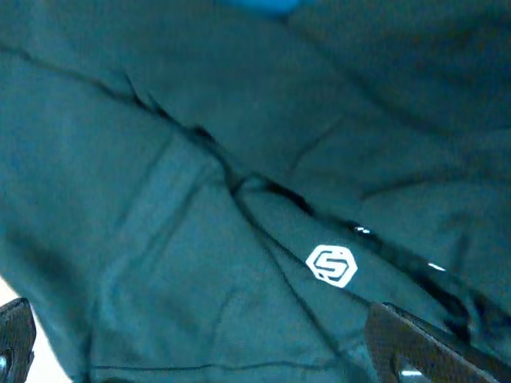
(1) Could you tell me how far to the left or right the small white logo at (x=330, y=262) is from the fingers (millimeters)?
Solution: Right by 61 millimeters.
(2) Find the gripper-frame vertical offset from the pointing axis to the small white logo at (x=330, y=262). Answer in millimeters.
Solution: Down by 33 millimeters.
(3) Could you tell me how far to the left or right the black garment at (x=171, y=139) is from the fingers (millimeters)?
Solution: Left by 22 millimeters.
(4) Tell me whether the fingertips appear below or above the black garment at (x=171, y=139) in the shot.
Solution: Below.
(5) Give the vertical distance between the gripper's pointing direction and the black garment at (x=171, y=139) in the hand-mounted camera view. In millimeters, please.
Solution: Up by 12 millimeters.
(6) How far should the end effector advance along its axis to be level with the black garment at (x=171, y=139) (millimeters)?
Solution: Around 132 millimeters.
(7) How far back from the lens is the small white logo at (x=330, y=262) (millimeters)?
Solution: Around 172 millimeters.
